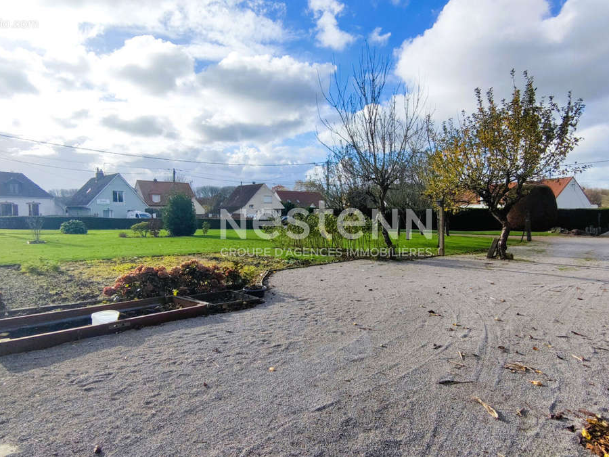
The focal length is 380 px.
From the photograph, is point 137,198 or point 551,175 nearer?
point 551,175

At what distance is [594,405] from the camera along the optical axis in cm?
271

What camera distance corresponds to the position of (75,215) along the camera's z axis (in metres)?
36.2

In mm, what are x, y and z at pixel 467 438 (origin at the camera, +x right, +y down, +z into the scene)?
(1020, 1311, 2329)

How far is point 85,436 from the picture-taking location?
2.43 m

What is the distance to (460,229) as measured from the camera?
92.6 feet

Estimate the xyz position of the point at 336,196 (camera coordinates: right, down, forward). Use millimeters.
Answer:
(1790, -1771, 20743)

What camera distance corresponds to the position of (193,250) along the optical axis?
13552mm

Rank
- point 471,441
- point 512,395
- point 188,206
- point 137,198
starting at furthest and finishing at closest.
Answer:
point 137,198 > point 188,206 > point 512,395 > point 471,441

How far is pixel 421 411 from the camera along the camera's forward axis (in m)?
2.66

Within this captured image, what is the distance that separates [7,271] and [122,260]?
2499 mm

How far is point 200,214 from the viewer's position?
126 feet

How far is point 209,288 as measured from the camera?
650 cm

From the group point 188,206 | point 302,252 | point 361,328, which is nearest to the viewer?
point 361,328

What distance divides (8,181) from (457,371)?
148 ft

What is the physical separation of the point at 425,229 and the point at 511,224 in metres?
7.38

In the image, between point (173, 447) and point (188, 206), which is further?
point (188, 206)

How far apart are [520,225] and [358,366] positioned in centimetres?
2645

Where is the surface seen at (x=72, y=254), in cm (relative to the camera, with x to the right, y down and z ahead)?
(-693, 79, 1186)

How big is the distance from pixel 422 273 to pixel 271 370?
6.29 m

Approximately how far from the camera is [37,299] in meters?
6.13

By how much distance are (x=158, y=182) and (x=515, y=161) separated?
45525 millimetres

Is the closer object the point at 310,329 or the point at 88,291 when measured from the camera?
the point at 310,329
